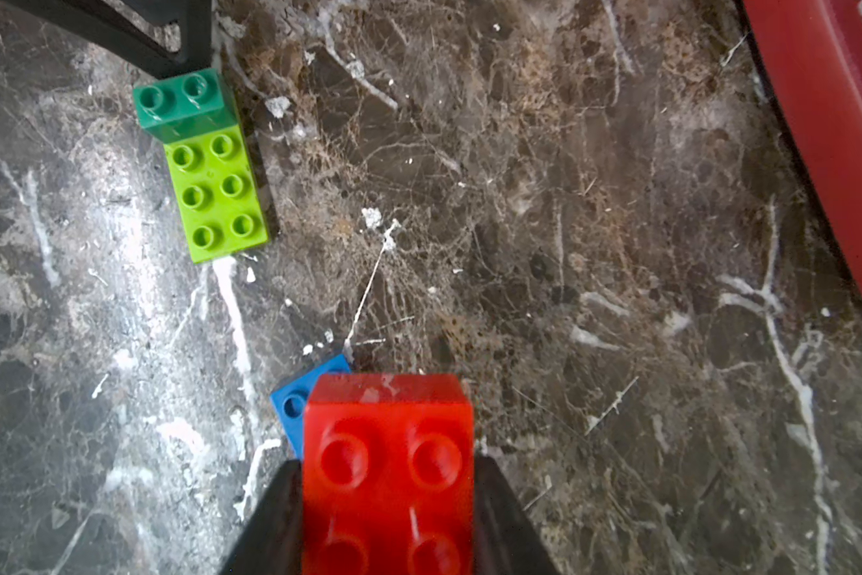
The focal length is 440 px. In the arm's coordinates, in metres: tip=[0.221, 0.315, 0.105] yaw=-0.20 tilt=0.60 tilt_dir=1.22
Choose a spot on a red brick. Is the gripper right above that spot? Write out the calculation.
Red brick: pixel (389, 494)
Spot straight below the gripper: (392, 482)
Error right in the picture ≈ -0.002 m
Error up in the picture ≈ 0.005 m (measured in the arm's xy plane; from this camera angle, the point appears below the landing spot)
Picture right, in the arm's axes = (cos(yaw), sin(yaw)) = (cos(-0.20), sin(-0.20)) = (0.980, -0.199)
Picture up, in the arm's axes = (-sin(yaw), cos(yaw)) = (0.199, 0.980)
Move = error right × picture right + error up × picture up = -0.002 × (0.980, -0.199) + 0.005 × (0.199, 0.980) = (-0.001, 0.005) m
Target = tip + move = (0.221, 0.315) + (-0.001, 0.005) = (0.220, 0.320) m
Distance to move = √((-0.001)² + 0.005²) = 0.005 m
Lined up (within 0.02 m)? 0.005 < 0.02, so yes
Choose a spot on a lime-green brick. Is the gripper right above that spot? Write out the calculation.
Lime-green brick: pixel (216, 192)
Spot straight below the gripper: (392, 482)
Error right in the picture ≈ -0.063 m
Error up in the picture ≈ 0.076 m
Picture right, in the arm's axes = (cos(yaw), sin(yaw)) = (cos(-0.20), sin(-0.20)) = (0.980, -0.199)
Picture up, in the arm's axes = (-sin(yaw), cos(yaw)) = (0.199, 0.980)
Move = error right × picture right + error up × picture up = -0.063 × (0.980, -0.199) + 0.076 × (0.199, 0.980) = (-0.047, 0.087) m
Target = tip + move = (0.221, 0.315) + (-0.047, 0.087) = (0.174, 0.402) m
Distance to move = √((-0.047)² + 0.087²) = 0.099 m
Lined up (within 0.02 m)? 0.099 ≥ 0.02, so no
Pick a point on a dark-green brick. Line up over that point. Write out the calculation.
Dark-green brick: pixel (181, 105)
Spot straight below the gripper: (392, 482)
Error right in the picture ≈ -0.074 m
Error up in the picture ≈ 0.103 m
Picture right, in the arm's axes = (cos(yaw), sin(yaw)) = (cos(-0.20), sin(-0.20)) = (0.980, -0.199)
Picture up, in the arm's axes = (-sin(yaw), cos(yaw)) = (0.199, 0.980)
Move = error right × picture right + error up × picture up = -0.074 × (0.980, -0.199) + 0.103 × (0.199, 0.980) = (-0.052, 0.116) m
Target = tip + move = (0.221, 0.315) + (-0.052, 0.116) = (0.169, 0.431) m
Distance to move = √((-0.052)² + 0.116²) = 0.127 m
Already lined up (within 0.02 m)? 0.127 ≥ 0.02, so no
